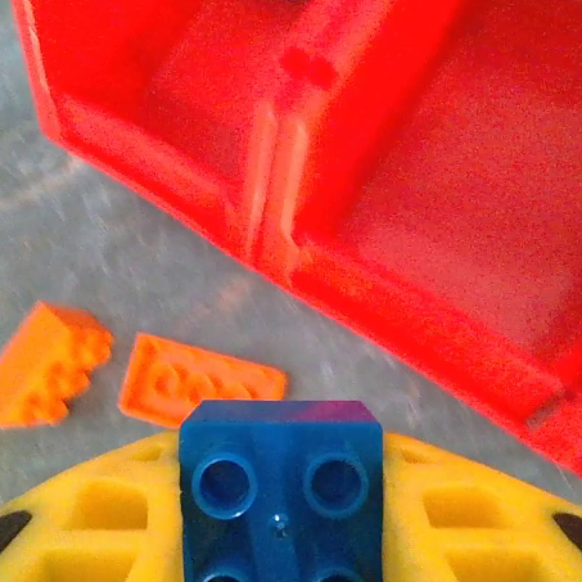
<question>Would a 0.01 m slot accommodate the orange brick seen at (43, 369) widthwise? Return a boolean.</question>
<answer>False</answer>
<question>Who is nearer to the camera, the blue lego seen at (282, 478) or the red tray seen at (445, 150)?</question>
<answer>The blue lego.</answer>
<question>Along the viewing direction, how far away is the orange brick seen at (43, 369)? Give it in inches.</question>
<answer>8 in.</answer>
